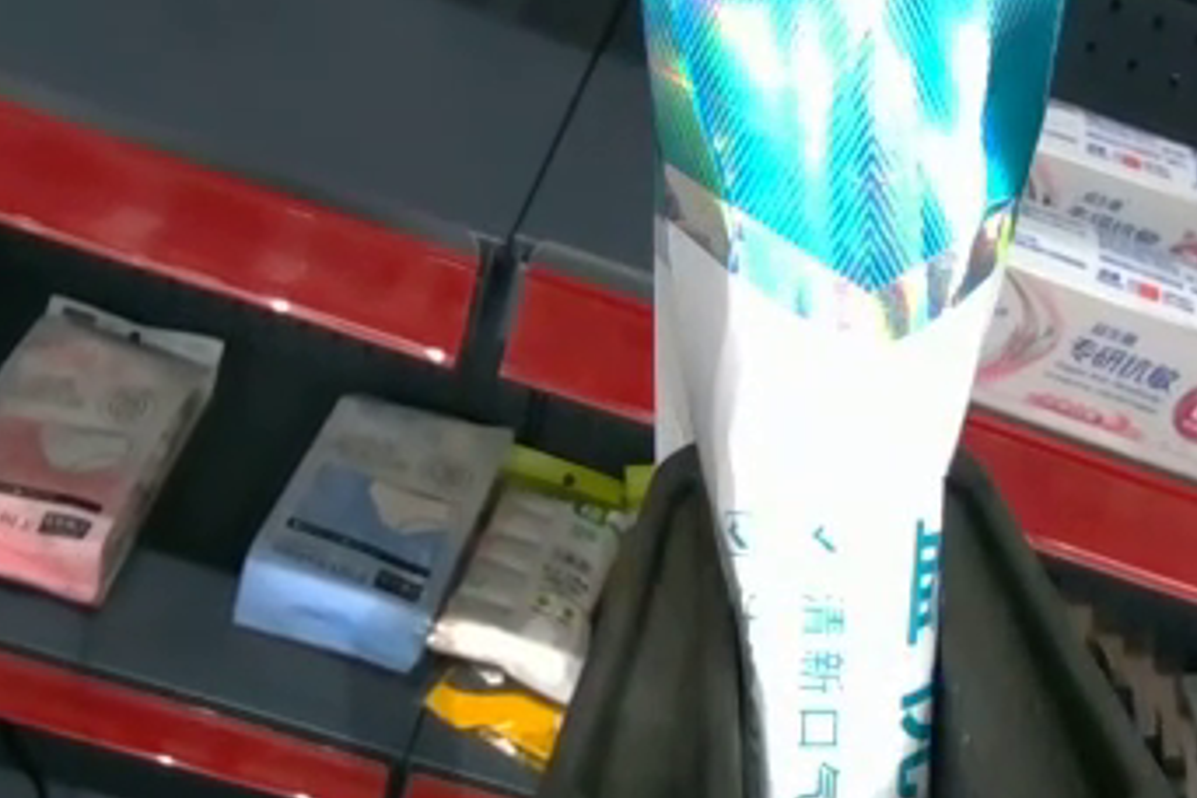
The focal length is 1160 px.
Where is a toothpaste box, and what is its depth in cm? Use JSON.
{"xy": [1153, 358], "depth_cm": 39.2}
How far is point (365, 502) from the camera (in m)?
0.781
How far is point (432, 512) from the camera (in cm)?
79.4
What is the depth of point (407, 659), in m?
0.747
